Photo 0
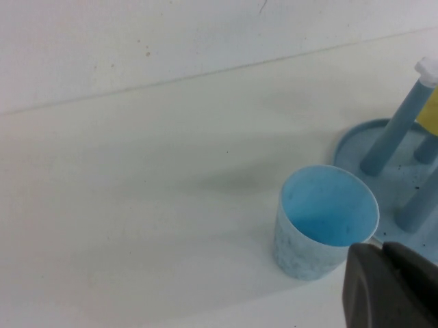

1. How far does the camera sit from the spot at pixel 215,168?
47.6 centimeters
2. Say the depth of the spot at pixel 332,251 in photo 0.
31.7 centimeters
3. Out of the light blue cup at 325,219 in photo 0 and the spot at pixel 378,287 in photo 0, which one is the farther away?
the light blue cup at 325,219 in photo 0
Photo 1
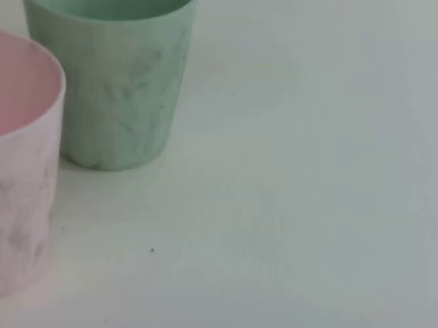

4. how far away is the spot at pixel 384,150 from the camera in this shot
42.4 centimeters
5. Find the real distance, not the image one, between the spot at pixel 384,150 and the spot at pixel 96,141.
15.7 centimeters
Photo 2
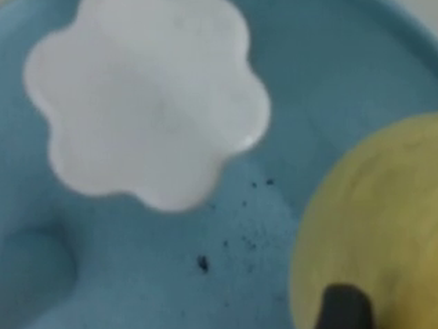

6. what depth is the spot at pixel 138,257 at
26.6 centimeters
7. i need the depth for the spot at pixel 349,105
26.3 centimeters
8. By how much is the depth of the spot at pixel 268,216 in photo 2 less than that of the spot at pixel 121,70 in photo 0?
26.2 centimeters
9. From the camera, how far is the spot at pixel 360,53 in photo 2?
26.3 centimeters
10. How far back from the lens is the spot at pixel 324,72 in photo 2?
26.3 centimeters
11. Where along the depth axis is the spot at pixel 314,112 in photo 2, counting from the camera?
26.3 centimeters
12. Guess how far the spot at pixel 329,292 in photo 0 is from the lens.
38.4 centimeters
